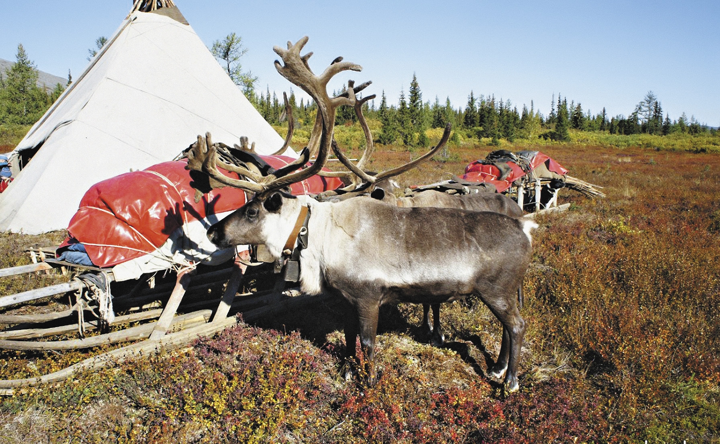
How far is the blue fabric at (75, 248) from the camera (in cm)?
478.5
